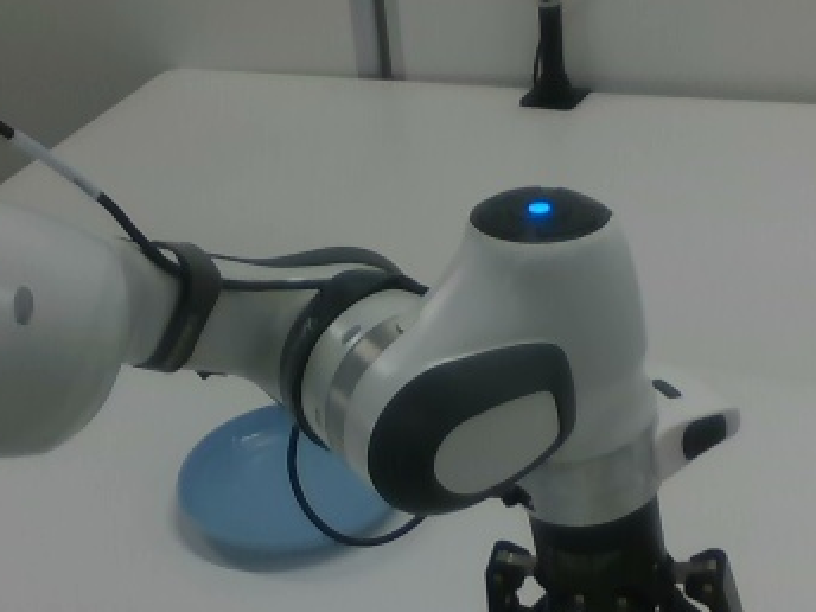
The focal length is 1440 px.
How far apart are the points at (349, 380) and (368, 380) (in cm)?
1.4
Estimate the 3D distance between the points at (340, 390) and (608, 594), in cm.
24.4
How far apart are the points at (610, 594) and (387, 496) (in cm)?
21.0
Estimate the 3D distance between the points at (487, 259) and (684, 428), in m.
0.168
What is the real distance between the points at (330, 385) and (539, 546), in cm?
18.7
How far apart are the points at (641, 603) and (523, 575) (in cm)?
7.4
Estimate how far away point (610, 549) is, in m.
0.798
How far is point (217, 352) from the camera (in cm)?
74.8
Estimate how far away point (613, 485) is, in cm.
76.4
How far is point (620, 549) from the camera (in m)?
0.798
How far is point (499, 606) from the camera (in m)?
0.886
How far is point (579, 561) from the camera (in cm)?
80.5
